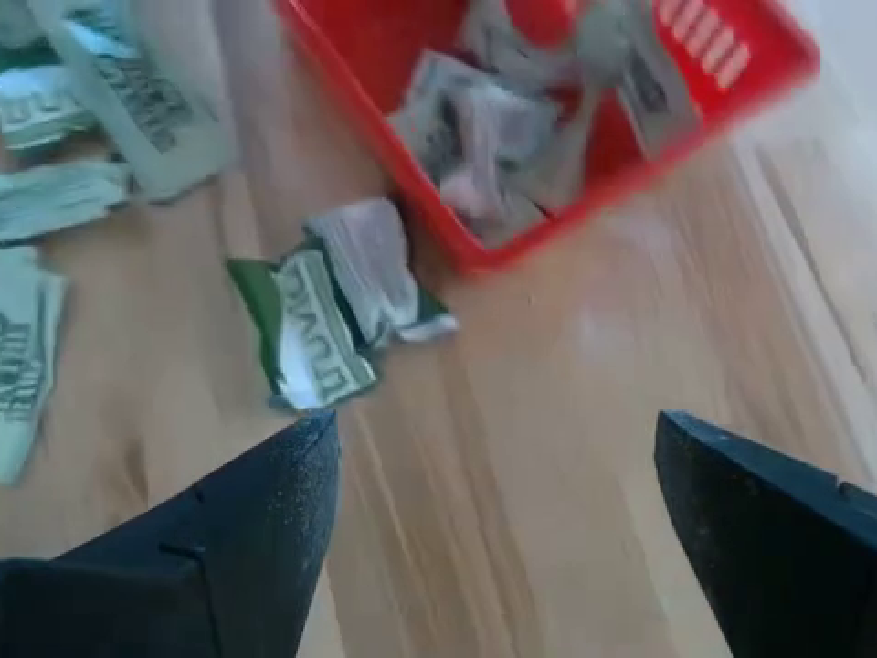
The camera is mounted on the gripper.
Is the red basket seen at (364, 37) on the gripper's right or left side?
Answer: left
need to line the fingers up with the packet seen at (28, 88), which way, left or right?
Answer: left
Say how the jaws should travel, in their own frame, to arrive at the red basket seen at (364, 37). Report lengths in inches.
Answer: 1.7in to the left, 3.2in up, 5.6in forward
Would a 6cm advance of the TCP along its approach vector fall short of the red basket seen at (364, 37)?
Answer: yep
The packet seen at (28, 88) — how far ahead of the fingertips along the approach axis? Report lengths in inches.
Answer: 4.4in
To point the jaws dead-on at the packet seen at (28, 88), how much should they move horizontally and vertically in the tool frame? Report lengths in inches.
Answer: 5.9in to the left, 2.5in up
